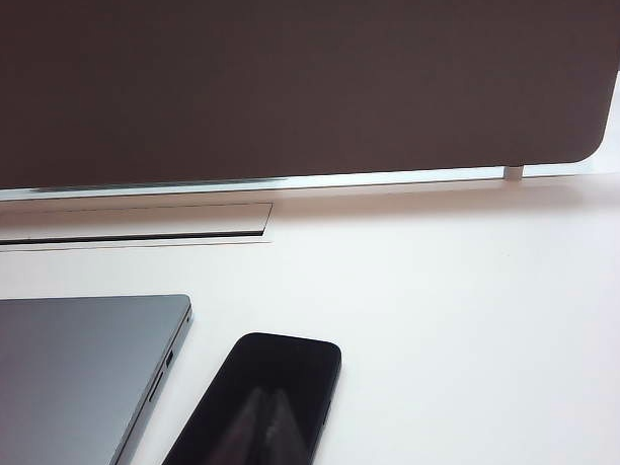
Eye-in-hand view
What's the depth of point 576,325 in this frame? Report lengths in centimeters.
35.4 centimeters
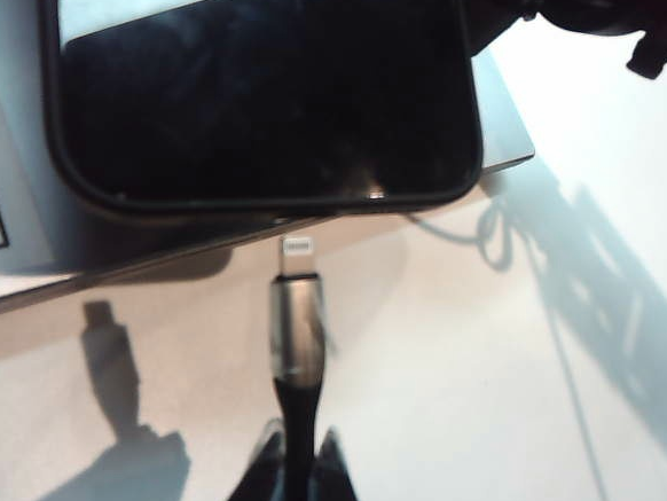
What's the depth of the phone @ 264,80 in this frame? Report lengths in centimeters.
9.2 centimeters
